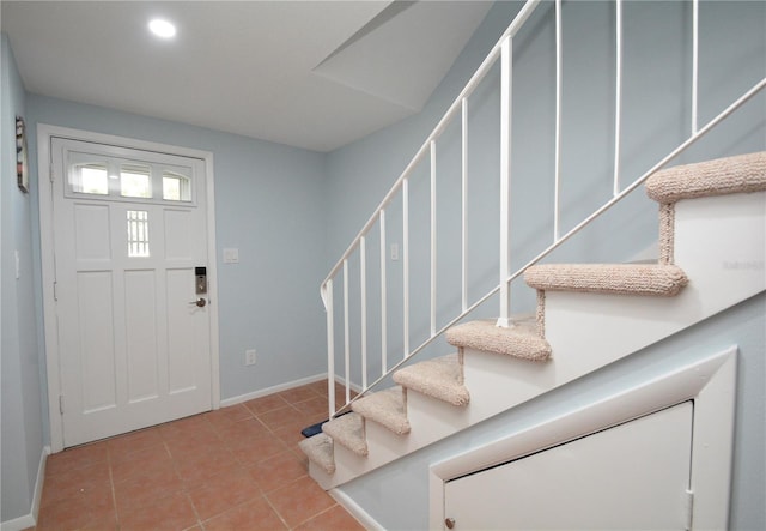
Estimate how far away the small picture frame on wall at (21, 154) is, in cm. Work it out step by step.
Edges: (20, 117), (22, 192)
Real span ~ 38.6 cm
Span in pixels = sqrt((22 - 20)**2 + (192 - 117)**2) = 75 px
Focal length ~ 330 px
Depth = focal length * real span / span in pixels = 330 * 38.6 / 75 = 169.8 cm
